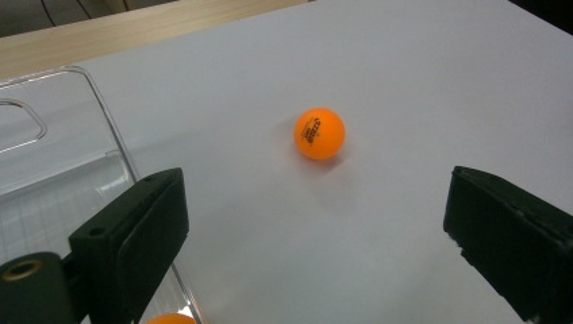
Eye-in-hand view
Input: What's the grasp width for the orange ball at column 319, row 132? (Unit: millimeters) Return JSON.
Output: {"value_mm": 37}
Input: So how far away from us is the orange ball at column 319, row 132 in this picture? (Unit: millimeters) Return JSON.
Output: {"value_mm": 211}
